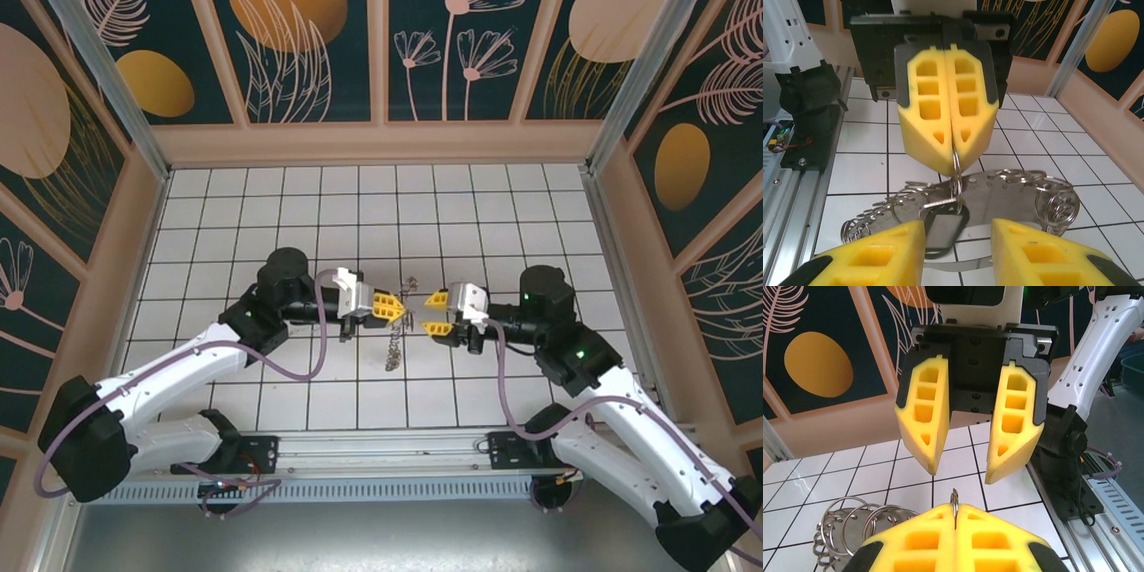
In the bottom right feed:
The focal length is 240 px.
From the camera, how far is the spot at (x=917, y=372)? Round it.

13 cm from the camera.

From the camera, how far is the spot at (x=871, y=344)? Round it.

61 cm from the camera.

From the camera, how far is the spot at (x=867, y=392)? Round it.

68 cm from the camera.

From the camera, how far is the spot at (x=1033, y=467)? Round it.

48 cm from the camera.

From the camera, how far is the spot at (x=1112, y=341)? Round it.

34 cm from the camera.

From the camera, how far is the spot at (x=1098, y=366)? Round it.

35 cm from the camera.

